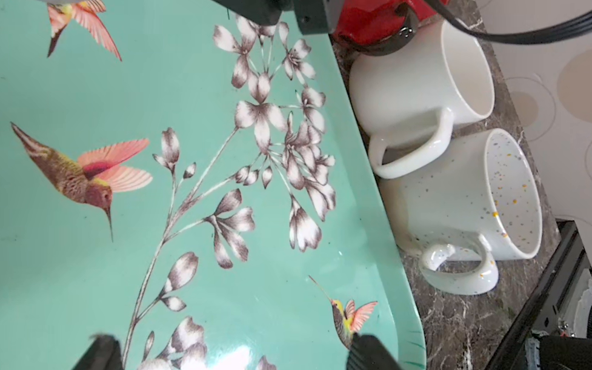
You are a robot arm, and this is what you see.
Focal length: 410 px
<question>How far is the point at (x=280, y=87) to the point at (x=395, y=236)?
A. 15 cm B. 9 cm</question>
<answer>A</answer>
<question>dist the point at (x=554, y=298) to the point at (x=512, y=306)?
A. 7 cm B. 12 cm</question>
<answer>B</answer>
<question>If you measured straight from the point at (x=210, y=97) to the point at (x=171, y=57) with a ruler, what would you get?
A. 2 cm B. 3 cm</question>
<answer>B</answer>
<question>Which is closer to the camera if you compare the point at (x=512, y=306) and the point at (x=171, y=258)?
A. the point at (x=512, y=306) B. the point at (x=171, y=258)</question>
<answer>B</answer>
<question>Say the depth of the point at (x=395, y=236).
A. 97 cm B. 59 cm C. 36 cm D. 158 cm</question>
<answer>C</answer>
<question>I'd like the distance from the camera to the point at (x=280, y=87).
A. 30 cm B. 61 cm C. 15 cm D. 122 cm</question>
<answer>A</answer>
